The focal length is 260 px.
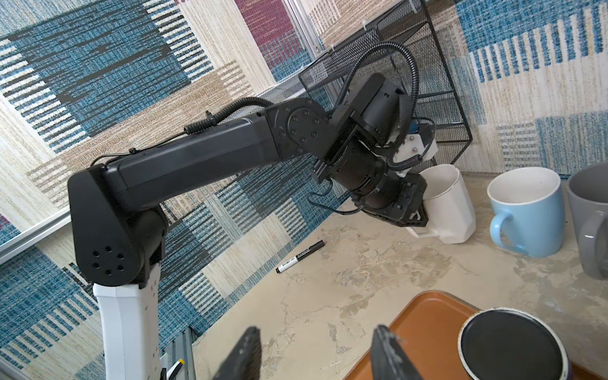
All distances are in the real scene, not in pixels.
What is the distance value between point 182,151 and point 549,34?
55.4cm

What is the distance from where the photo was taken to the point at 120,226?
0.294 m

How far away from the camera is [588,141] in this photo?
42.2 centimetres

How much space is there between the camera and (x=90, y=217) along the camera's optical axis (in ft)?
0.948

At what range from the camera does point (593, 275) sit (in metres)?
0.274

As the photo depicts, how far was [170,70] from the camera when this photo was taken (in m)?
0.680

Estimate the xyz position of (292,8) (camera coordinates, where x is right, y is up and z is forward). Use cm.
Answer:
(-3.3, 50.0, 78.6)

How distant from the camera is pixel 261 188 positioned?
806 mm

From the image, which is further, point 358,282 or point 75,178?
point 358,282

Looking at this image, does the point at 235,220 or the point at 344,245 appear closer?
the point at 344,245

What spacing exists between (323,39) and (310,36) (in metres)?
0.047

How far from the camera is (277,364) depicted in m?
0.478

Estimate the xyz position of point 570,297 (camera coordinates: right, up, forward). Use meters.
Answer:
(0.331, -0.125, 0.311)

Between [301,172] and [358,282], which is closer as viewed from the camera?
[358,282]

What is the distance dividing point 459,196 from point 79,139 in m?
0.781

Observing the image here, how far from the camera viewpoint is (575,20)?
14.27 inches

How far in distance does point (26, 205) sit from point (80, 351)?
0.340 metres

